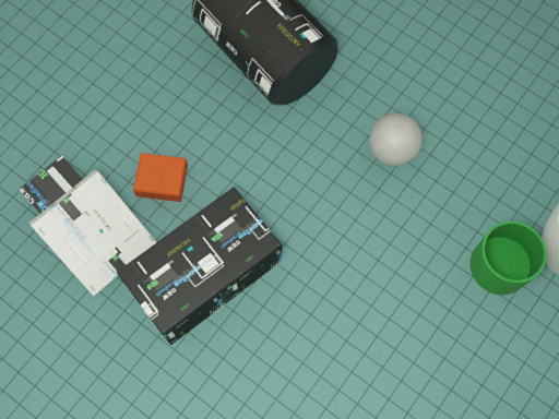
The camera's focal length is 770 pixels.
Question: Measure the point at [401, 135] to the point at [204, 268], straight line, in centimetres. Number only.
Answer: 19

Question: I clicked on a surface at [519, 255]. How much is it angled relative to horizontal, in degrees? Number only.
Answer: 1

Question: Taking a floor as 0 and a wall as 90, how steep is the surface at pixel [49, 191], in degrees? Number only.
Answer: 0

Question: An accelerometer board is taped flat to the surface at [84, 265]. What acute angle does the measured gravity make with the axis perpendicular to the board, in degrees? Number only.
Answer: 34

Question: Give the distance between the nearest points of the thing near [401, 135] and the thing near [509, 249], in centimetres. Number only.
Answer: 8

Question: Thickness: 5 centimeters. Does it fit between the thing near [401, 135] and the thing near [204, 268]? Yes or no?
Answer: Yes

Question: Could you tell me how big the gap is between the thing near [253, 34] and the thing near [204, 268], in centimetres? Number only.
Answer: 8

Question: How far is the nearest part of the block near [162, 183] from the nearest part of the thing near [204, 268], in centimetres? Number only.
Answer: 3

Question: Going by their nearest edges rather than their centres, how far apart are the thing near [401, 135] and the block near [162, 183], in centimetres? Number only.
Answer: 15

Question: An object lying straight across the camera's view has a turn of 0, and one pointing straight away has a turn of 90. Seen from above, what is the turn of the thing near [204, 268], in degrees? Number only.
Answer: 38

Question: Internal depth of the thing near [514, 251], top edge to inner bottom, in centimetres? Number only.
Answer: 3

